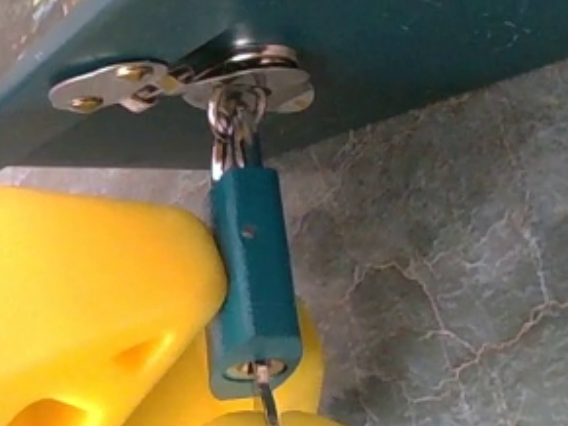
Along the viewing direction, how far away is the key seen at 270,423? Give it in mm. A rough figure will do.
Answer: 89 mm.
What is the Euclidean distance between point 533,92 and point 49,14? Give it in mm. A rough figure will do.
Answer: 75 mm.
Which is closest to the camera between the hasp seen at 180,75 and point 533,92?
Answer: The hasp seen at 180,75.
What distance separates point 219,249 from the camera? Give it in mm. A rough figure will do.
Answer: 99 mm.
What is the depth value of point 49,14? Give it in mm. A rough figure will do.
Answer: 92 mm.
So how far away from us is point 106,337 in this picture? Give it in mm. A rough figure will do.
Answer: 84 mm.
In this picture, how far from the camera is point 340,55? Give it in mm. A rough figure will do.
Answer: 104 mm.
Give me the depth of point 151,45. Give it in mm. A rough figure will do.
Answer: 91 mm.
